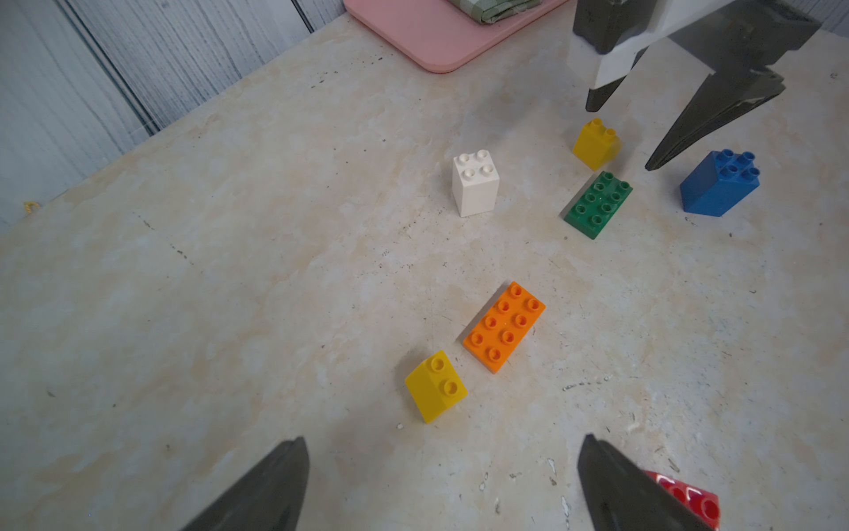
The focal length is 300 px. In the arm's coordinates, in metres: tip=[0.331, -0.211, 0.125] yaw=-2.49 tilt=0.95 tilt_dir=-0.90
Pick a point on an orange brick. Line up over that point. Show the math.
Orange brick: pixel (499, 332)
Spot straight below the gripper: (436, 443)
Gap right in the image ≈ 0.047 m
Gap up in the image ≈ 0.067 m
Image right, in the arm's axes = (cos(yaw), sin(yaw)) = (cos(-2.49), sin(-2.49)) = (-0.795, -0.606)
Image up, in the arm's axes = (-sin(yaw), cos(yaw)) = (0.606, -0.795)
Move = gap right × image right + gap up × image up = 0.047 × (-0.795, -0.606) + 0.067 × (0.606, -0.795) = (0.003, -0.082) m
New position = tip + move = (0.331, -0.211) + (0.003, -0.082) = (0.334, -0.293) m
Distance to move = √(0.003² + (-0.082)²) = 0.082 m
Lined up before moving (within 0.02 m)? 0.082 ≥ 0.02, so no
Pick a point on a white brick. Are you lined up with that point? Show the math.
White brick: pixel (476, 179)
Spot straight below the gripper: (436, 443)
Gap right in the image ≈ 0.033 m
Gap up in the image ≈ 0.175 m
Image right, in the arm's axes = (cos(yaw), sin(yaw)) = (cos(-2.49), sin(-2.49)) = (-0.795, -0.606)
Image up, in the arm's axes = (-sin(yaw), cos(yaw)) = (0.606, -0.795)
Move = gap right × image right + gap up × image up = 0.033 × (-0.795, -0.606) + 0.175 × (0.606, -0.795) = (0.080, -0.159) m
New position = tip + move = (0.331, -0.211) + (0.080, -0.159) = (0.411, -0.370) m
Distance to move = √(0.080² + (-0.159)²) = 0.178 m
Lined up (within 0.02 m)? 0.178 ≥ 0.02, so no
